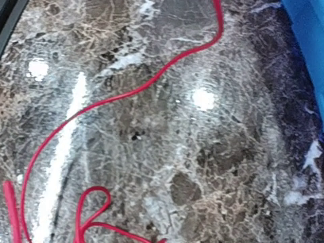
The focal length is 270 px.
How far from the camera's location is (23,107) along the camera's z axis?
0.142 meters

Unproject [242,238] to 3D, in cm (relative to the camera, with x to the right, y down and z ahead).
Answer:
(4.4, 6.0, 13.0)

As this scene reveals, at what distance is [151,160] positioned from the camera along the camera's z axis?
138 mm

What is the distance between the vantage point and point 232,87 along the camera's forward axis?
154 millimetres

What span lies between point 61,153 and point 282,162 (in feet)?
0.399

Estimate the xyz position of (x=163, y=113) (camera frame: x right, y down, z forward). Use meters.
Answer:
(0.001, -0.004, 0.146)

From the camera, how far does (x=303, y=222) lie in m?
0.135

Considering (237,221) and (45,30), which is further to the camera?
(45,30)

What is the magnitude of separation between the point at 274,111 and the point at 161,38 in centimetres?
7.9

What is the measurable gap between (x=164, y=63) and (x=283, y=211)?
0.350ft

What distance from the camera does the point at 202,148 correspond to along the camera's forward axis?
14.2cm

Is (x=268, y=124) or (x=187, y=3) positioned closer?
(x=268, y=124)

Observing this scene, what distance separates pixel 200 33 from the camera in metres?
0.164

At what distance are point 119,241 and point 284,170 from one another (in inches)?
3.84

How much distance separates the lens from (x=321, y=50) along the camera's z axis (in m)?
0.122

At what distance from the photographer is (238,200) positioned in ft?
0.445

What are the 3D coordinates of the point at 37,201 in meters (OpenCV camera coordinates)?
(-0.065, 0.041, 0.127)

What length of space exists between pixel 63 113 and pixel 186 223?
0.289 ft

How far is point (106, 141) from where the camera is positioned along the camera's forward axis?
0.140 metres

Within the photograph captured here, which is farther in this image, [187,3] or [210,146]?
[187,3]

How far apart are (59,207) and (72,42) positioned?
0.097m
